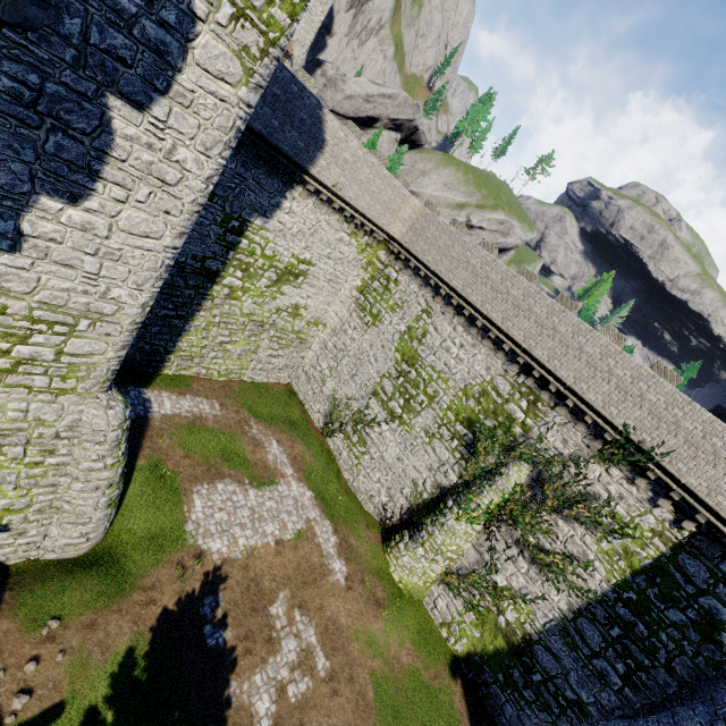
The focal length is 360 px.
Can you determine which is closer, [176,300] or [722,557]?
[722,557]

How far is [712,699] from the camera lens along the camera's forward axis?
12422 mm

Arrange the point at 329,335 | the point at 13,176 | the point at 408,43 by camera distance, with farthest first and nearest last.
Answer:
the point at 408,43, the point at 329,335, the point at 13,176

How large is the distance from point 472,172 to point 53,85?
66886mm

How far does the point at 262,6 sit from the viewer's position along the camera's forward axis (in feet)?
21.9

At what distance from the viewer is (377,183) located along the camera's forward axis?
20281 millimetres

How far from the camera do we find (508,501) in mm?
18062

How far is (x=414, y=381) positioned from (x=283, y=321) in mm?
9453

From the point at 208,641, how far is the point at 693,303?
9995 cm

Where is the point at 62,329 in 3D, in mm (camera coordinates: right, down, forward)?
(-7136, -796, 8633)

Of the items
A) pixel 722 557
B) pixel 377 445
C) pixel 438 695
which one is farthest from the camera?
pixel 377 445

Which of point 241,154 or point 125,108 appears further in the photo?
point 241,154

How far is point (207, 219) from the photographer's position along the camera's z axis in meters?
17.0

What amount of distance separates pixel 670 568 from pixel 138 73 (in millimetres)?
22319

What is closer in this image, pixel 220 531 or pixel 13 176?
pixel 13 176

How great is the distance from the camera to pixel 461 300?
67.5 feet

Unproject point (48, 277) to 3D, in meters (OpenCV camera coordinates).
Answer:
(-6.70, -1.82, 7.73)

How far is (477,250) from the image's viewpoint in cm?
2022

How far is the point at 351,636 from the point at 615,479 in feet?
44.2

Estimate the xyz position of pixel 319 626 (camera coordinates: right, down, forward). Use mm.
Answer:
(-1874, 11318, 15578)

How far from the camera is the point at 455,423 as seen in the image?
20.2 meters

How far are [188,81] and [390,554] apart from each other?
21262mm

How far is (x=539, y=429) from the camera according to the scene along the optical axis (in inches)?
698
